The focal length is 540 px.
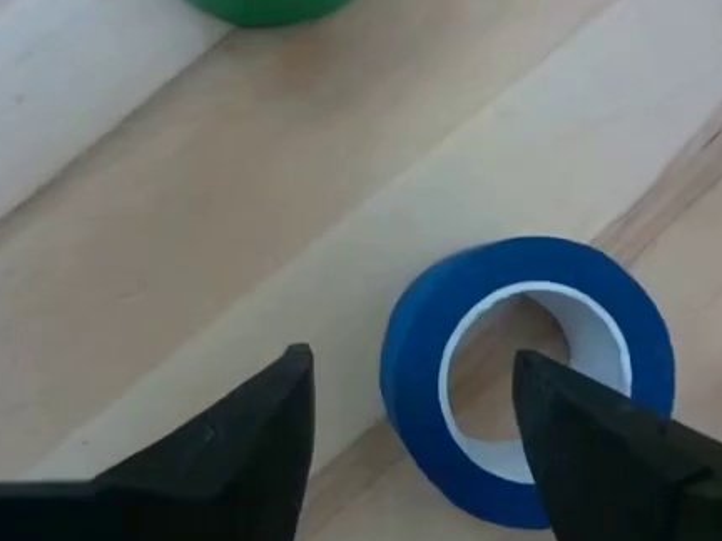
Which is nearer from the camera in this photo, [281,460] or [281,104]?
[281,460]

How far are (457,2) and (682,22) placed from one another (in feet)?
0.250

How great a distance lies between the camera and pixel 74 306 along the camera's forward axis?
0.492 feet

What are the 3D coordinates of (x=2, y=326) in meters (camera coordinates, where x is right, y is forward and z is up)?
(-0.098, 0.147, -0.015)

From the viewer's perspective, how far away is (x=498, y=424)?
140 mm

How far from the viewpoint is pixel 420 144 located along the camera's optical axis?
16.4 centimetres

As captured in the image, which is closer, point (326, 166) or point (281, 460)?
point (281, 460)

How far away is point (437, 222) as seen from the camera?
6.43 inches

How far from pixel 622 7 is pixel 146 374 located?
0.608 feet

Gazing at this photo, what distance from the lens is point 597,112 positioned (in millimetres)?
172

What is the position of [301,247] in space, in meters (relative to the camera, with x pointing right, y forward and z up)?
(-0.017, 0.158, 0.007)

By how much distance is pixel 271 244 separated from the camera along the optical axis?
157mm

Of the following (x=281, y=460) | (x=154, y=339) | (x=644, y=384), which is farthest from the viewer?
(x=154, y=339)

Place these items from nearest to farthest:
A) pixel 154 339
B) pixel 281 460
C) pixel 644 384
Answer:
pixel 281 460 → pixel 644 384 → pixel 154 339

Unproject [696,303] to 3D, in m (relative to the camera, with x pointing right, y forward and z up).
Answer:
(0.102, 0.162, -0.010)

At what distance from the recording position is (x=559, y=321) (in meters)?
0.138

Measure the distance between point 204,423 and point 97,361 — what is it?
0.093m

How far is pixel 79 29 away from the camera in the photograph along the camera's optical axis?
155mm

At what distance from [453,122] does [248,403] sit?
11.7 cm

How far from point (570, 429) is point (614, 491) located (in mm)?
12

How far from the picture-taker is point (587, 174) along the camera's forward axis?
0.558ft

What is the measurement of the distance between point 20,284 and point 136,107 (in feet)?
0.193

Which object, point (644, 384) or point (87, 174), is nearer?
point (644, 384)
